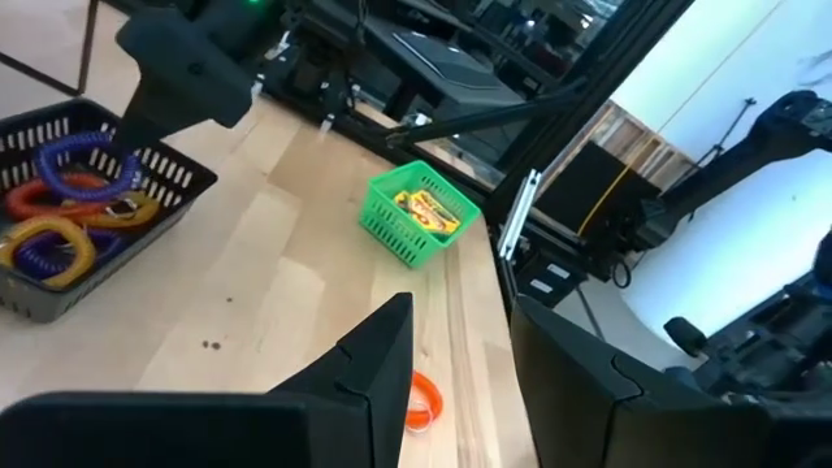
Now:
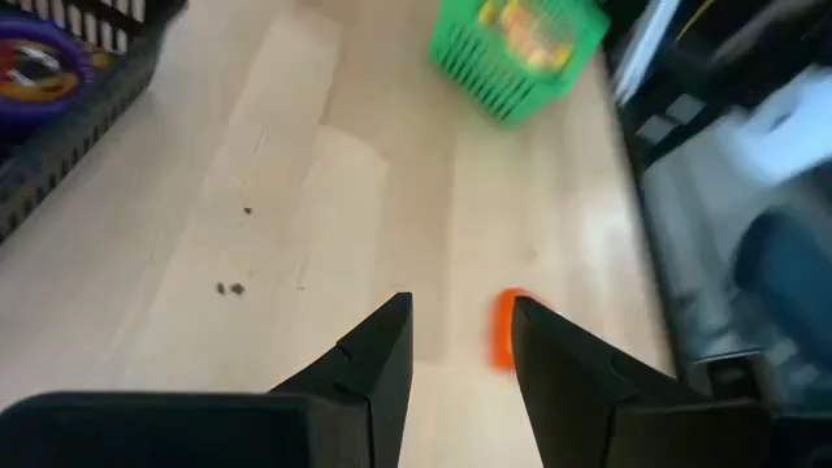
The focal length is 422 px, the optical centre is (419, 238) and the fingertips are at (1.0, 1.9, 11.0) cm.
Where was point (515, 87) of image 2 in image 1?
[416, 243]
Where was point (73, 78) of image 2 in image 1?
[140, 214]
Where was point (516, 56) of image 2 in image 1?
[415, 223]
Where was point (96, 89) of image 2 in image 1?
[157, 221]
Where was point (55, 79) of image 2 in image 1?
[130, 214]
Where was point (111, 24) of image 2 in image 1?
[166, 187]
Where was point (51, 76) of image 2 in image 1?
[130, 212]
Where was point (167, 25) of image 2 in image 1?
[203, 190]
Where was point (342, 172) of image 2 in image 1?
[293, 285]
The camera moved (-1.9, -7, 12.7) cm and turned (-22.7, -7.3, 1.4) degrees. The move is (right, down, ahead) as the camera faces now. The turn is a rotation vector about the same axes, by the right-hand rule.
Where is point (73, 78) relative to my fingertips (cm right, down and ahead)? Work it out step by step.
Match in image 1: (140, 214)
Lens distortion: small
With the camera's turn undone = (140, 214) rotated by (22.7, 7.3, -1.4) degrees = (186, 48)
Parallax in x = 186 - 73 = 113 px
Pixels from centre = 186 - 419 = -233 px
Depth = (focal length · move right - pixels from centre · move ahead) / parallax = (422 · (-1.9) - (-233) · 12.7) / 113 = (-801.8 - (-2959.1)) / 113 = 2157.3 / 113 = 19.1 cm
Right of the camera ≈ -15.9 cm
Down from the camera ≈ -7.4 cm
From the fingertips = (right, down, depth) - fingertips = (-15.9, -7.4, 19.1) - (1.0, 1.9, 11.0) = (-16.9, -9.3, 8.1) cm
Is that point where the fingertips would close? no
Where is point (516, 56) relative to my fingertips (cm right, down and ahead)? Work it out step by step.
Match in image 1: (415, 223)
Lens distortion: small
With the camera's turn undone = (415, 223) rotated by (22.7, 7.3, -1.4) degrees = (469, 42)
Parallax in x = 469 - 516 = -47 px
Pixels from centre = 469 - 419 = 50 px
Depth = (focal length · move right - pixels from centre · move ahead) / parallax = (422 · (-1.9) - 50 · 12.7) / (-47) = (-801.8 - 635) / (-47) = -1436.8 / (-47) = 30.6 cm
Right of the camera = (x - centre x) · depth / focal length = (516 - 419) · 30.6 / 422 = 7.0 cm
Down from the camera = (y - centre y) · depth / focal length = (56 - 238) · 30.6 / 422 = -13.2 cm
From the fingertips = (right, down, depth) - fingertips = (7.0, -13.2, 30.6) - (1.0, 1.9, 11.0) = (6.0, -15.1, 19.6) cm
Is that point where the fingertips would close? no
